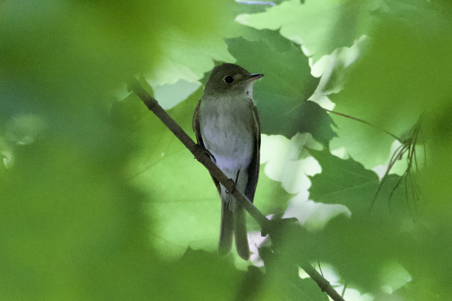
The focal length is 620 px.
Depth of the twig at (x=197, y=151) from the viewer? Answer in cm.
45.1 cm.
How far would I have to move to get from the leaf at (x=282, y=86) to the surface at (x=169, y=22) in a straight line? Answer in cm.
12.3 cm.
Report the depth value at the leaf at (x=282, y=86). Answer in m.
0.444 m.
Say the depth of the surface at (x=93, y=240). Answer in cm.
35.8 cm.
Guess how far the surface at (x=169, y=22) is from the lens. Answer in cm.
34.8 cm.
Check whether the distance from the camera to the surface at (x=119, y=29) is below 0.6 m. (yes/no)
Yes.
